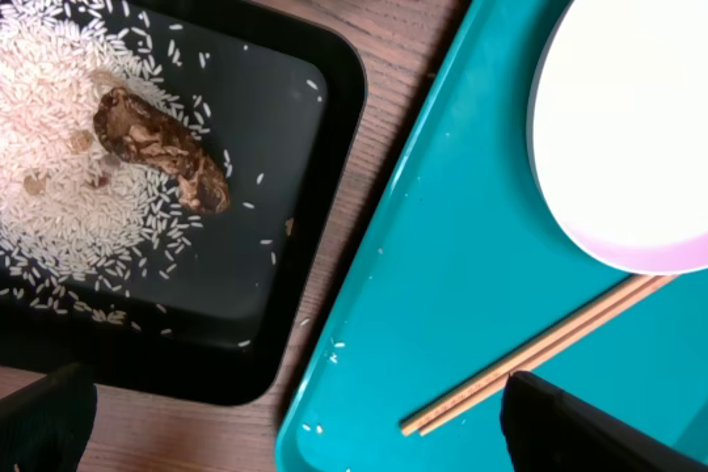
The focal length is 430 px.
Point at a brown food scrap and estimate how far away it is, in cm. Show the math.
Location: (139, 133)
Endpoints: (100, 104), (228, 198)
Apparent span = sqrt((228 - 100)^2 + (198 - 104)^2) = 159 px
Actual span ≈ 6.9 cm
Distance = focal length * actual span / apparent span = 430 * 6.9 / 159 = 18.7 cm
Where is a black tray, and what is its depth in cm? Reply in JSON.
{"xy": [230, 295], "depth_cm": 24.2}
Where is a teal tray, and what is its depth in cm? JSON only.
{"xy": [470, 274], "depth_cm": 25.2}
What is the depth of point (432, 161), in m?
0.229
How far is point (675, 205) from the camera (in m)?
0.248
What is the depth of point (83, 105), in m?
0.200
